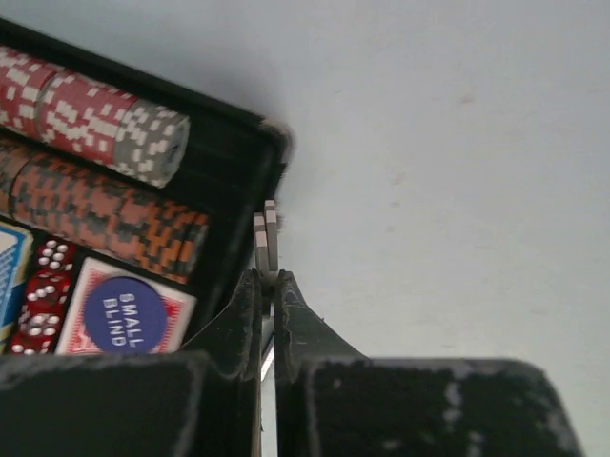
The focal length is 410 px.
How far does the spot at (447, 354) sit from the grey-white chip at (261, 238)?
The distance is about 18.2 cm.
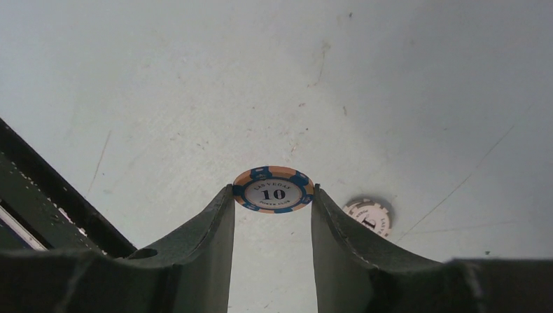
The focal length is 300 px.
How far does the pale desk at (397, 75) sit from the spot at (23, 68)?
The distance is about 34.1 cm.
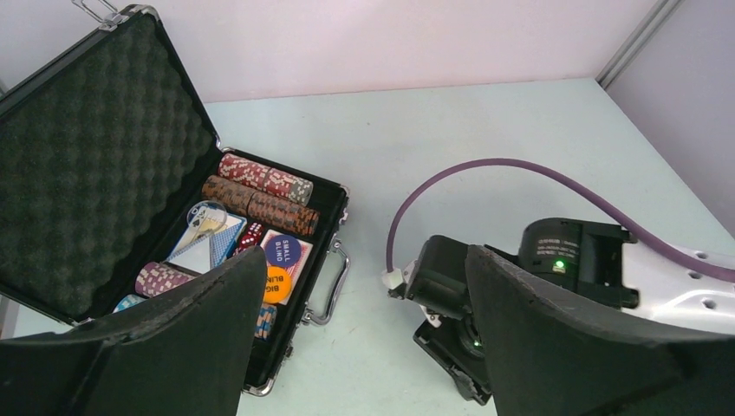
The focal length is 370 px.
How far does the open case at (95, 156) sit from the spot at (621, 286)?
The distance is about 47.4 cm.
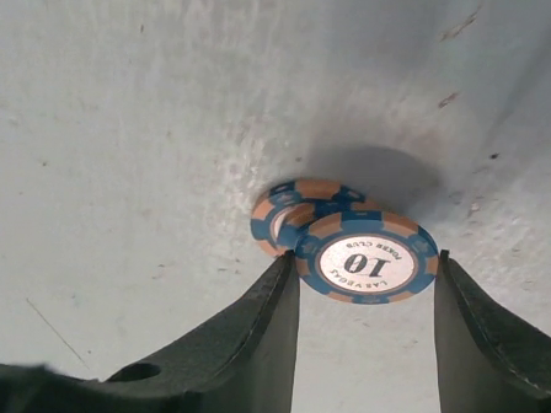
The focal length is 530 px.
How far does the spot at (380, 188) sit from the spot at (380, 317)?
The distance is about 7.0 cm.
